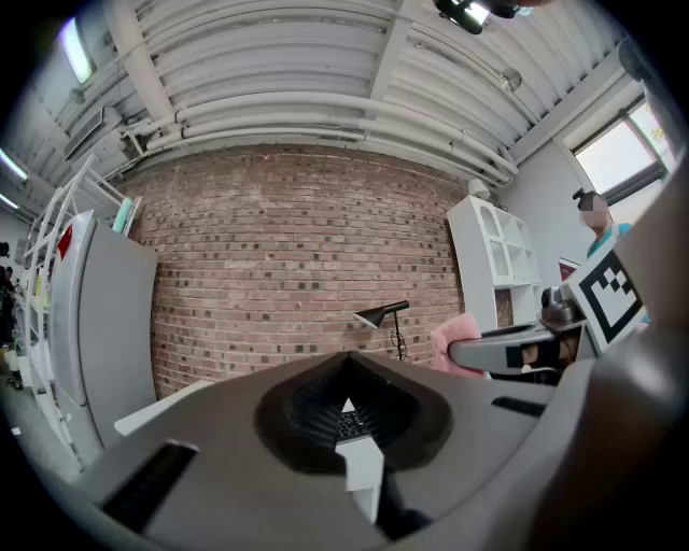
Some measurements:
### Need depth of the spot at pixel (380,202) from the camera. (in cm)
I'd say 117.9 centimeters.

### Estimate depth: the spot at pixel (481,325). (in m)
0.864 meters, roughly.

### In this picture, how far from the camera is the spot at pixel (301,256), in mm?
About 960 millimeters.

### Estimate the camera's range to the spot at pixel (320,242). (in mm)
Roughly 1004 millimeters from the viewpoint.

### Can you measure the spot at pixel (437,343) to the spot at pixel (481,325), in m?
About 1.087 meters, straight-line.

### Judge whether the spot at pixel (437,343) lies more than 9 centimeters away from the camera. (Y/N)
Y

